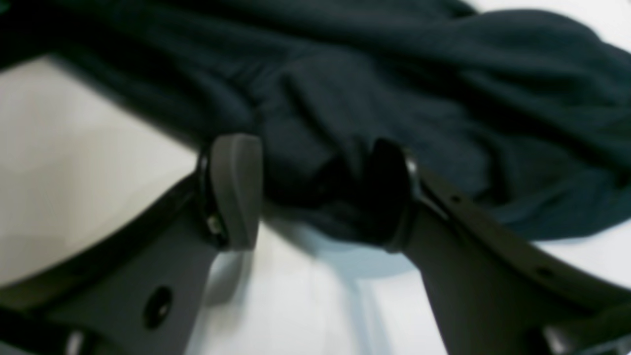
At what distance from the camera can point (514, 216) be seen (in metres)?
0.133

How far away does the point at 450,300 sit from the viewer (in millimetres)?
72

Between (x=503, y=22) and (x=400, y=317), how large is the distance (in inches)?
6.83

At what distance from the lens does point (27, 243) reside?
0.393ft

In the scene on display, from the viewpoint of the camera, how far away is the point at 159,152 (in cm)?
14.0

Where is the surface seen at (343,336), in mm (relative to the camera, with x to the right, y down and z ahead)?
(12, 70, 119)

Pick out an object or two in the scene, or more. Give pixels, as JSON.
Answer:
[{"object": "t-shirt", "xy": [394, 88]}]

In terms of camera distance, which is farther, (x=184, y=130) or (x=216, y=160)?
(x=184, y=130)

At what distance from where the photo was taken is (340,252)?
0.130 meters

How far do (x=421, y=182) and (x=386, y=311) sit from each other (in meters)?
0.074

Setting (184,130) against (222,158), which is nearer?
(222,158)

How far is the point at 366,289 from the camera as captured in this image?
0.127 m

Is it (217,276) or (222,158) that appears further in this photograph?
(217,276)

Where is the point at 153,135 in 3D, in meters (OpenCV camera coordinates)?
(-0.086, -0.022, 0.142)

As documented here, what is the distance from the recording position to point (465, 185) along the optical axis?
14.0 centimetres

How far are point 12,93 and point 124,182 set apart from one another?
8.4cm

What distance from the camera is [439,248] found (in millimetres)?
75

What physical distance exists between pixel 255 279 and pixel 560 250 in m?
0.154
